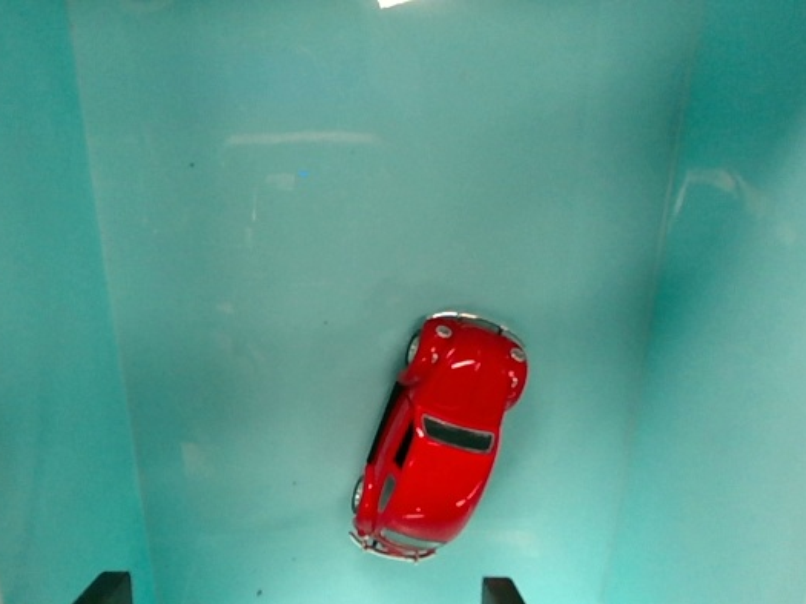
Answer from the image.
the glossy red beetle toy breadth: 4.6 centimetres
the glossy red beetle toy measured length: 11.1 centimetres
camera range to the turquoise blue box: 22.4 centimetres
